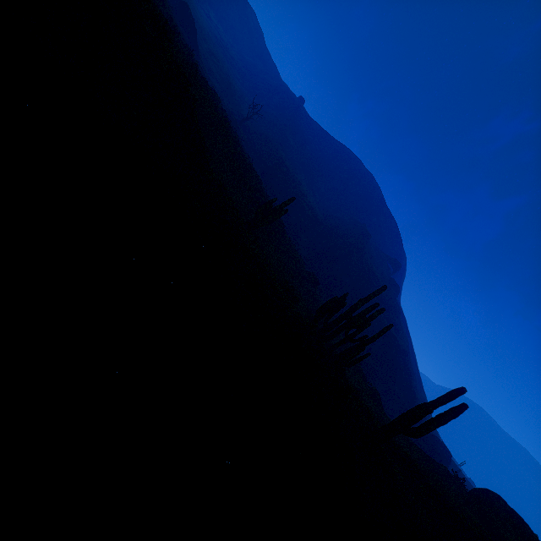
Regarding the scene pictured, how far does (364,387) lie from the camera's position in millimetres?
24875

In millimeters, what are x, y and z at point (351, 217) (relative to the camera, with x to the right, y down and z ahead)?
(21152, -13843, 70875)

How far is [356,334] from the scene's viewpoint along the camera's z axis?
14.8 metres

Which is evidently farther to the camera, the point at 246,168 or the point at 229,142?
the point at 246,168

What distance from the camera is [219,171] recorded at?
19562mm

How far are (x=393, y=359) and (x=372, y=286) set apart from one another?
15043 millimetres

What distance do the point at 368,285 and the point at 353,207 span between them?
1278 inches

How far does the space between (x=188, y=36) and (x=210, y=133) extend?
3460 cm

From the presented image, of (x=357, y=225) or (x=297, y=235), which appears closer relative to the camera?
(x=297, y=235)

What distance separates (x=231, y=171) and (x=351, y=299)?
1319 inches

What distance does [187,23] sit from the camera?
4156 cm

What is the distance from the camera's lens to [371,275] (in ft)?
186

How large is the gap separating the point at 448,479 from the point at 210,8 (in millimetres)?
111493

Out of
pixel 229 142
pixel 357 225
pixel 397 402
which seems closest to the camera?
pixel 229 142

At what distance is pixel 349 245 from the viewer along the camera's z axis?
57.5 metres

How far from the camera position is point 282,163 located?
189 feet

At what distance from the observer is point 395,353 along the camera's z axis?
4647 centimetres

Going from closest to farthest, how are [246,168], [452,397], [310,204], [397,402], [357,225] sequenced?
[452,397]
[246,168]
[397,402]
[310,204]
[357,225]

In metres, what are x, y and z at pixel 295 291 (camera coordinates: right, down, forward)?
(2.44, 2.03, 26.45)

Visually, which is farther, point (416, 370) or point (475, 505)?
point (416, 370)

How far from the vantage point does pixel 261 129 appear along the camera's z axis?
206 feet

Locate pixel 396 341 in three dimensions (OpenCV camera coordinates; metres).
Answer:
(22.70, 12.76, 48.91)

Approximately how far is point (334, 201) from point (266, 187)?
3249 centimetres
